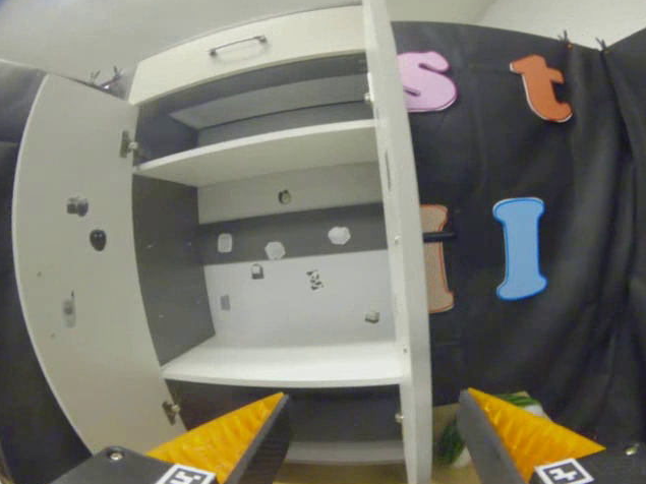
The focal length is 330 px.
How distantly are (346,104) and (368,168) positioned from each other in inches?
7.94

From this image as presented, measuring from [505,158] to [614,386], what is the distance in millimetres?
964

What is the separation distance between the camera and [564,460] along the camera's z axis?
0.191ft

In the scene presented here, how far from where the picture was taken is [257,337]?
79.1cm

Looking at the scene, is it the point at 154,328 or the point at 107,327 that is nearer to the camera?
the point at 107,327

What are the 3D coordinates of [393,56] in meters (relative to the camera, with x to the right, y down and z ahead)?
(0.048, -0.165, 0.212)

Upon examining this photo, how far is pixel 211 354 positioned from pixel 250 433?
641 millimetres

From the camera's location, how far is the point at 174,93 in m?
0.539

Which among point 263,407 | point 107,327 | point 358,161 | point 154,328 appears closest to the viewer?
point 263,407

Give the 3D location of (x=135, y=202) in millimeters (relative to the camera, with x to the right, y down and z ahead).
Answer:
(-369, -91, 563)

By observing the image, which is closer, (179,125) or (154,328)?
(154,328)

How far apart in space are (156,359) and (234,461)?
0.591m

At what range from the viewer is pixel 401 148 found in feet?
0.691

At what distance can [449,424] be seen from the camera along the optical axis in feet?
2.070

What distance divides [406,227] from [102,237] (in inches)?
19.72

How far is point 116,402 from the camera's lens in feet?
1.347

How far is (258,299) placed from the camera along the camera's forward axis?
79.9cm

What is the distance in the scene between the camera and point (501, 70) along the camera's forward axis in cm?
73.8

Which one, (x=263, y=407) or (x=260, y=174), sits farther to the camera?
(x=260, y=174)

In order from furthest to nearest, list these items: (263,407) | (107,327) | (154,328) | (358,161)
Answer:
(358,161)
(154,328)
(107,327)
(263,407)

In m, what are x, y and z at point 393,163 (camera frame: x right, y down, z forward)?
(0.047, -0.062, 0.215)

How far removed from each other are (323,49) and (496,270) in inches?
28.71

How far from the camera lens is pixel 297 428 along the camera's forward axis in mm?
648
